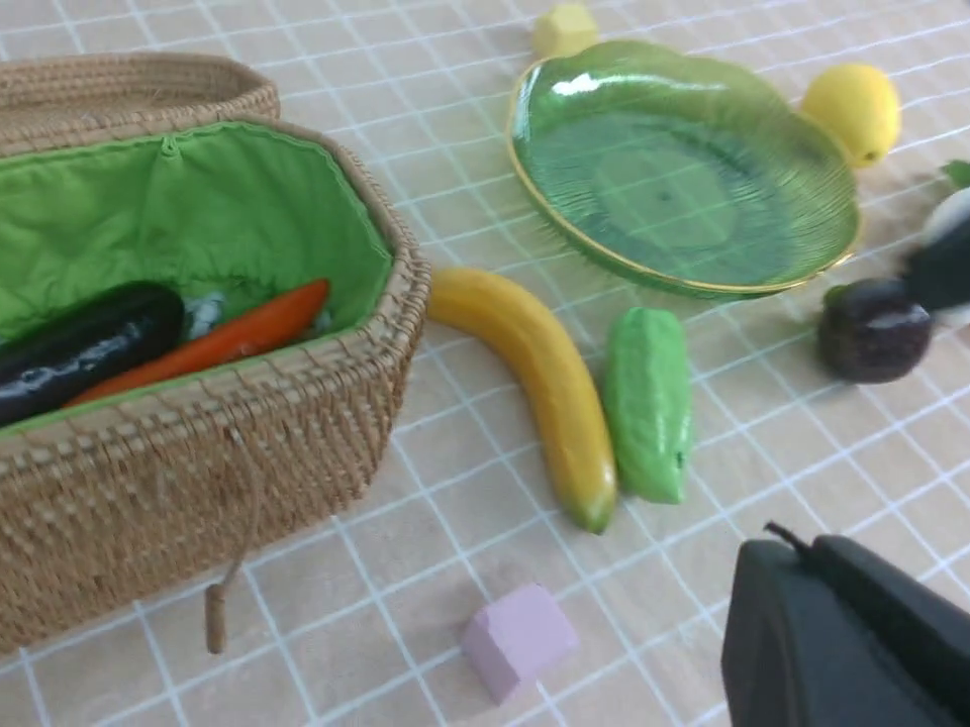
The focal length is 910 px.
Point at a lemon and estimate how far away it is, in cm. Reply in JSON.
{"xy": [851, 99], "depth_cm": 66.7}
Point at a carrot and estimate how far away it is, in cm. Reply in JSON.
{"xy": [267, 326], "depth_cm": 43.0}
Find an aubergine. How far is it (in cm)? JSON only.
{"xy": [114, 331], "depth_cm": 42.2}
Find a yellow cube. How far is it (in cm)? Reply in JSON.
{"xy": [559, 31], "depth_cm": 68.1}
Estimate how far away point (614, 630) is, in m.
0.449
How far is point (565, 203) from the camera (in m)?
0.628
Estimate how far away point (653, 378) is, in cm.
48.0
